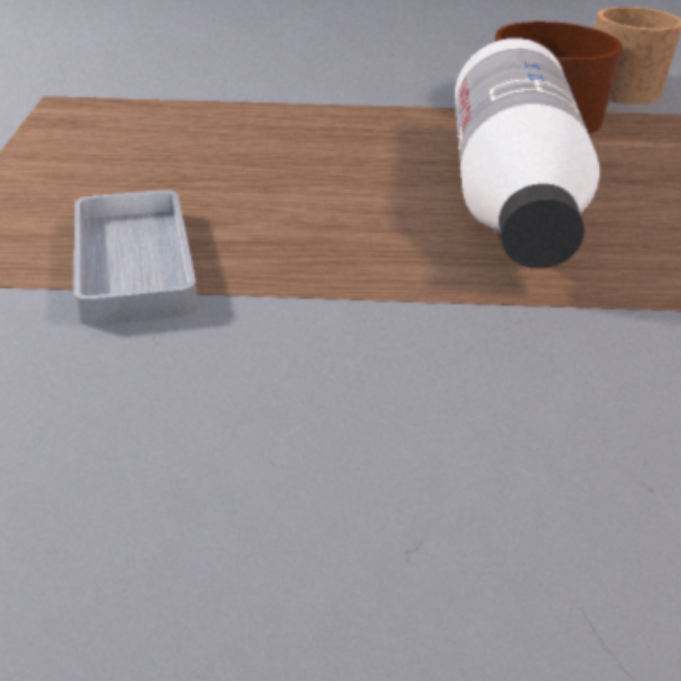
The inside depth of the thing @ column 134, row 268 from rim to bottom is 1 cm.
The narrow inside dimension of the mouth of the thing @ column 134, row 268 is 4 cm.
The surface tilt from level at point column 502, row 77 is 24 deg.
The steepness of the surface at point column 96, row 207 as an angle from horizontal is 87 deg.
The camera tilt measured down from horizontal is 38 deg.
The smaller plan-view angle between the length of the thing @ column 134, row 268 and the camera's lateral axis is 75 deg.
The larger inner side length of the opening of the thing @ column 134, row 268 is 8 cm.
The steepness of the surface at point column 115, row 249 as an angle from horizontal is 0 deg.
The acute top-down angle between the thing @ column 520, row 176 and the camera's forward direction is 2 deg.
